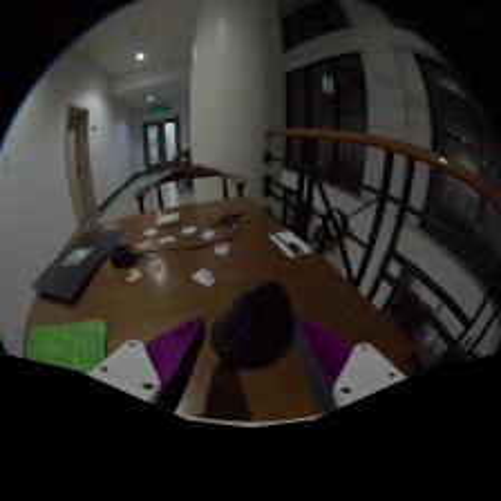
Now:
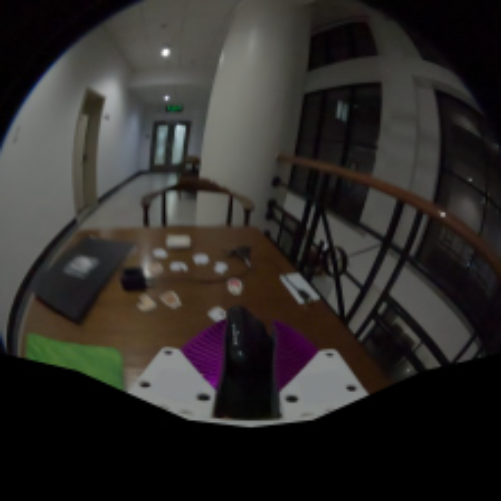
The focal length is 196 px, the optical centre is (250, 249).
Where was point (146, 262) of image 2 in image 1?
[137, 241]
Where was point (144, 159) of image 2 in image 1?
[139, 162]
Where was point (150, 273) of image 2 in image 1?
[140, 250]
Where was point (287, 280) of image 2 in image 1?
[276, 237]
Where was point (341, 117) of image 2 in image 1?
[327, 90]
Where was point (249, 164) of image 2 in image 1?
[238, 144]
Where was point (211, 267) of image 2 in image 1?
[198, 235]
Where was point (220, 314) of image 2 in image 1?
[204, 275]
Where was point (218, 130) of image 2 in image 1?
[202, 118]
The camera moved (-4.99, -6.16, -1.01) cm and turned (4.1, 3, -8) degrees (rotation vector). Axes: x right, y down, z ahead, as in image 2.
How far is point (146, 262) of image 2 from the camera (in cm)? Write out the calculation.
In image 1: (137, 241)
Lens distortion: too large to triangulate
Depth ≈ 43.2 cm
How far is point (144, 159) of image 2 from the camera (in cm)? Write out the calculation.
In image 1: (139, 162)
Lens distortion: too large to triangulate
Depth ≈ 548.1 cm
